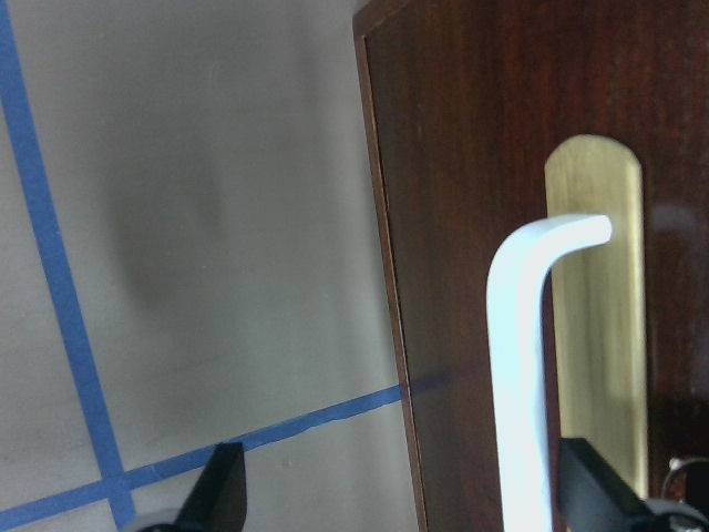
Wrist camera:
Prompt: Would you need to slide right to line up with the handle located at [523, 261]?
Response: yes

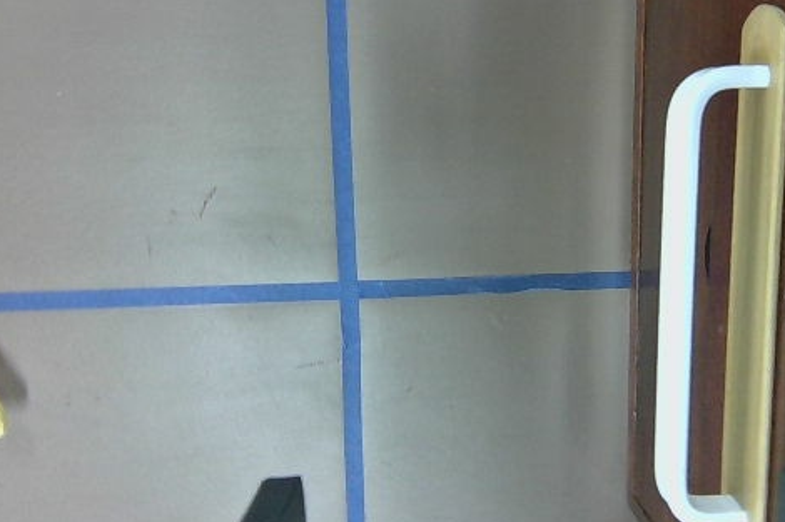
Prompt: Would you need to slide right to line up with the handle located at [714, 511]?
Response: yes

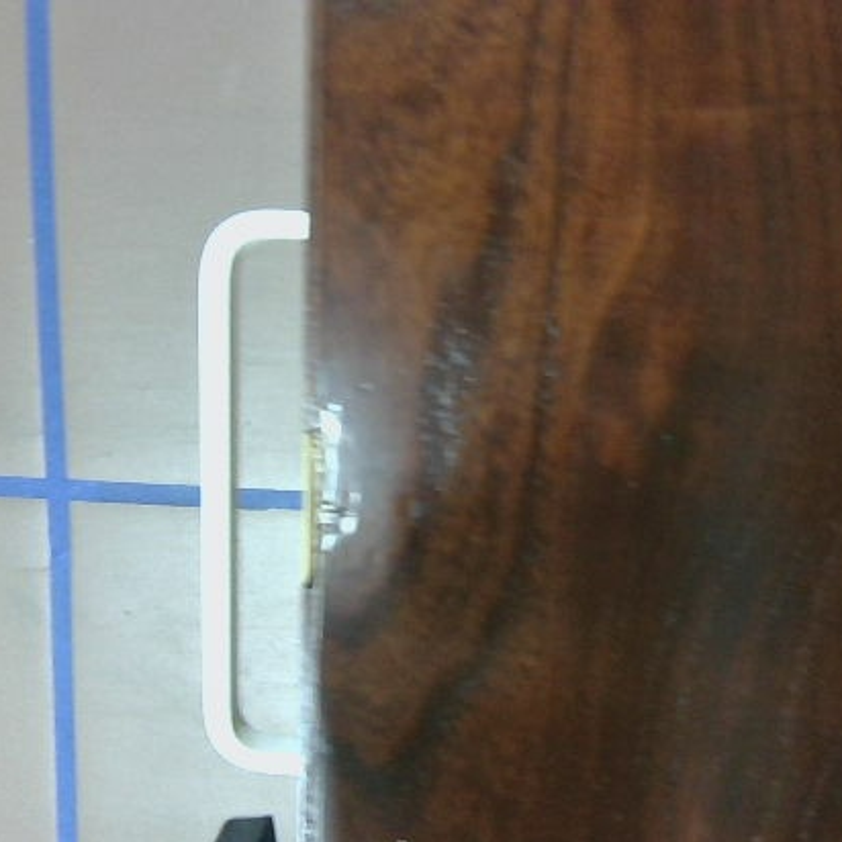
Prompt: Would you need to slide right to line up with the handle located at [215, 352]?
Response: no

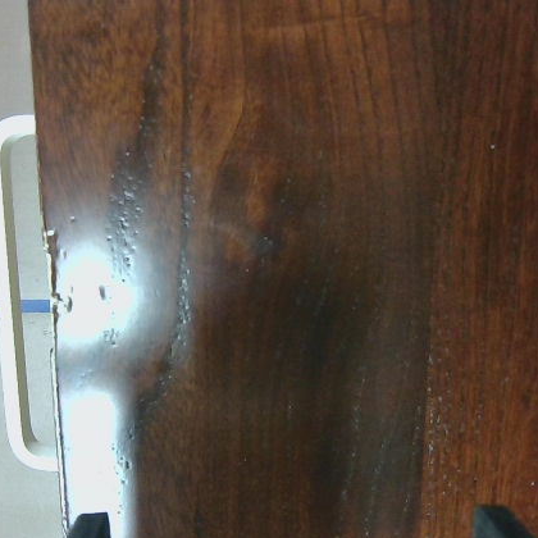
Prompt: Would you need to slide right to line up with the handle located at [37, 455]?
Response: no

